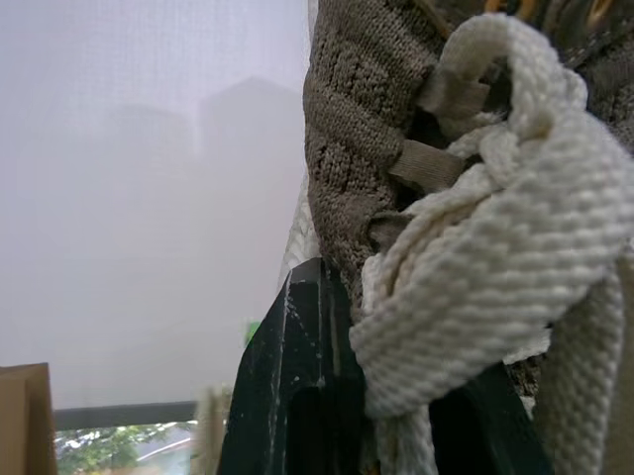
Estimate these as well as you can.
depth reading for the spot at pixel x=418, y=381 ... 0.055m
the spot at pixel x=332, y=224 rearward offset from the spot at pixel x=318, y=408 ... 0.023m
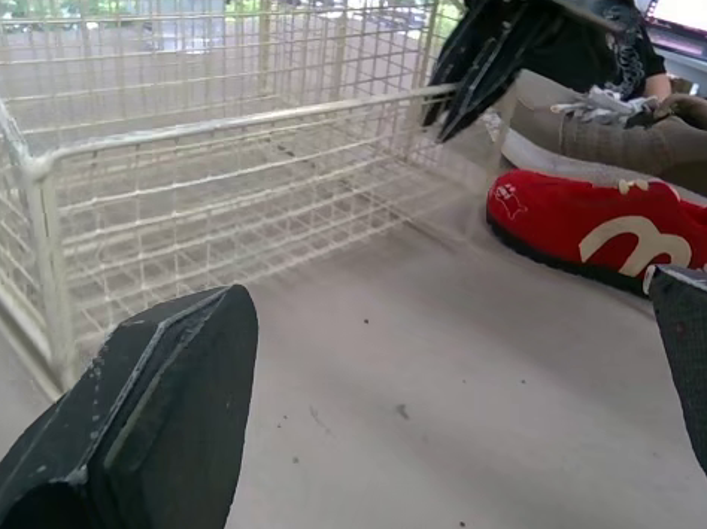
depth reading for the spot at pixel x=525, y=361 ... 0.272m
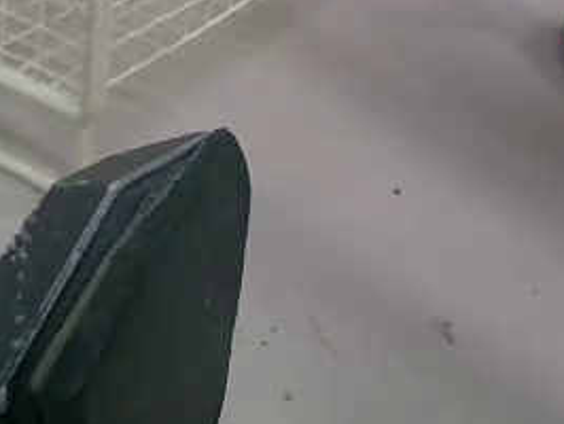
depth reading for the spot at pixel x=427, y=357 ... 0.226m
